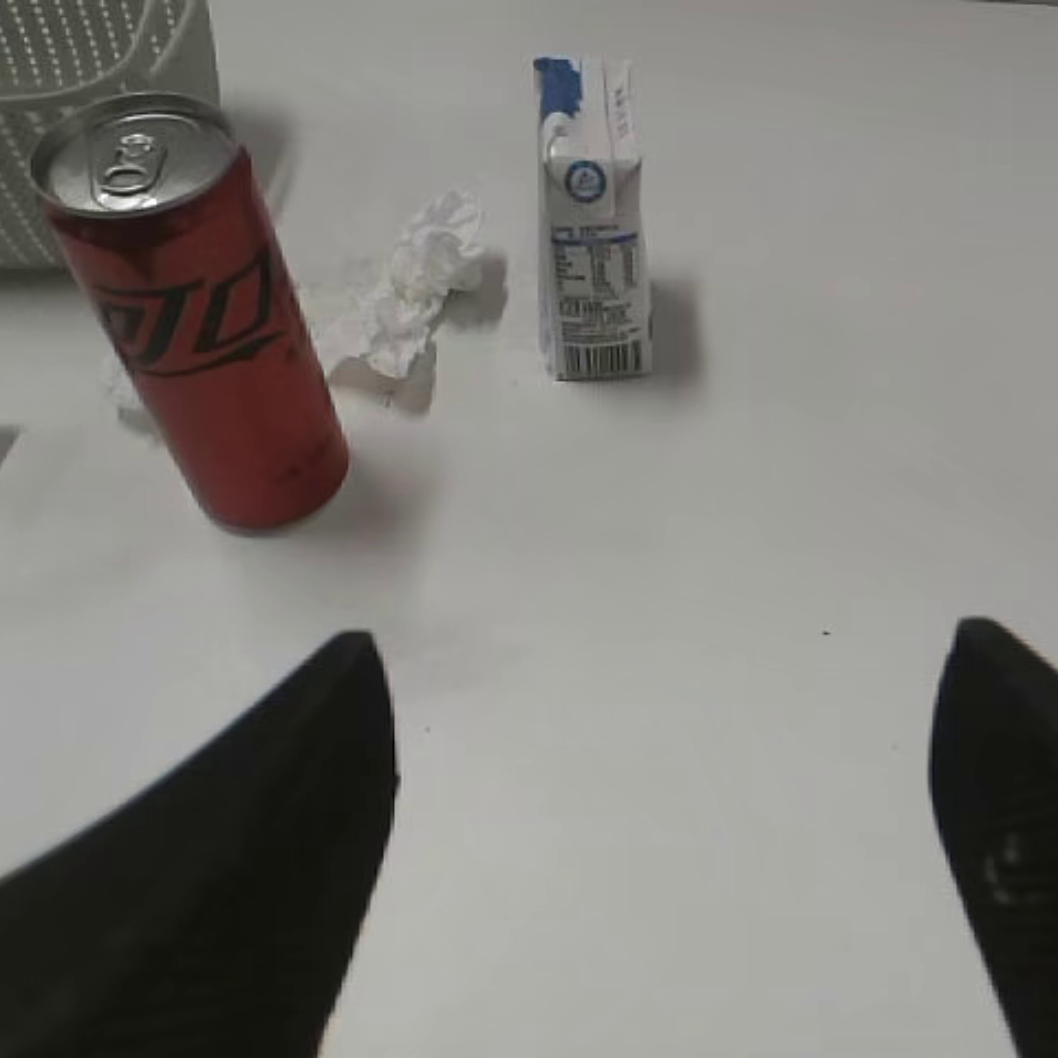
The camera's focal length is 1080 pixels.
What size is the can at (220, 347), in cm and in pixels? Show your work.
Actual span ≈ 14.2 cm
Edge pixels: (108, 100), (297, 517)
Span in the image = √((297 - 108)² + (517 - 100)²) = 458 px
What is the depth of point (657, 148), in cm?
52.8
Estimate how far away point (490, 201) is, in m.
0.499
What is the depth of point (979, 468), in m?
0.407
